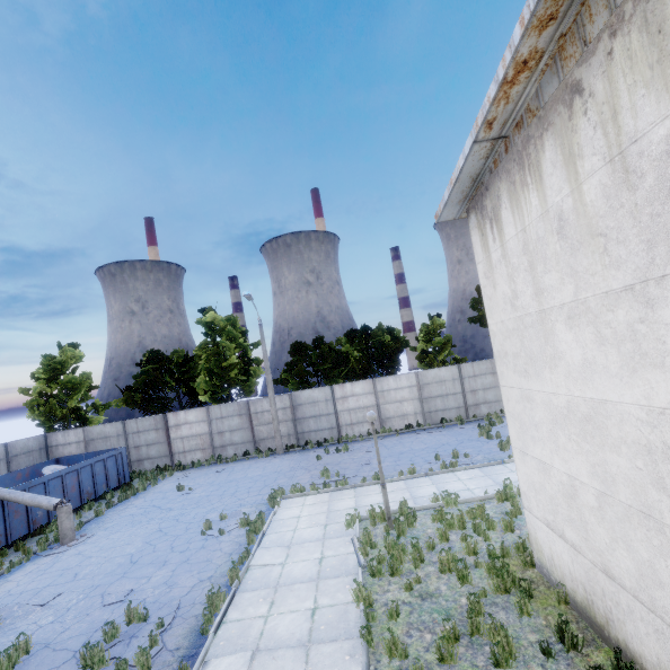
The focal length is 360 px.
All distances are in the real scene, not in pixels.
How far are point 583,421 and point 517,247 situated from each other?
119 inches

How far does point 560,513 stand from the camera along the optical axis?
621 cm

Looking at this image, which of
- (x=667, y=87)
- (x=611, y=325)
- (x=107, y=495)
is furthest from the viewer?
(x=107, y=495)

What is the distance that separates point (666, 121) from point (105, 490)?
25.0 metres

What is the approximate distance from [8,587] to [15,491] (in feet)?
13.8

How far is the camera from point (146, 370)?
29.3 metres

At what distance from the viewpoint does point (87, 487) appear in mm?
18527

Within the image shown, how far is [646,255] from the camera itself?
12.2 feet

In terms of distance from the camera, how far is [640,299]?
12.8 ft

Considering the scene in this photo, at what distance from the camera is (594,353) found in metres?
4.72

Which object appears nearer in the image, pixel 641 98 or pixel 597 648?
pixel 641 98

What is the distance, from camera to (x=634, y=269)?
3.91 meters

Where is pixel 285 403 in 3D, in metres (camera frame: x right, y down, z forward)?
(-3.33, 4.69, 24.40)

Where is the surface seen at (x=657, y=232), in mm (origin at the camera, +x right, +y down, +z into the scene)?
(3187, -1002, 3575)

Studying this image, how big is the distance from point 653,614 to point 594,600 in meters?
1.42

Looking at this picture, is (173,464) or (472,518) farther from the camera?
(173,464)

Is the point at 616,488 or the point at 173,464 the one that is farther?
the point at 173,464

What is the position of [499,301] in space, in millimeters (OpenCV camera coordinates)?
(3330, -658, 7317)

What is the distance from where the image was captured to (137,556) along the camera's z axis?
1149cm

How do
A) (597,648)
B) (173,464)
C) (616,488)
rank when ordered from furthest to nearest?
1. (173,464)
2. (597,648)
3. (616,488)

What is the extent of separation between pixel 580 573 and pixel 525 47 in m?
7.80

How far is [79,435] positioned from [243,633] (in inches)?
940

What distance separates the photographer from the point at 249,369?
89.6 ft
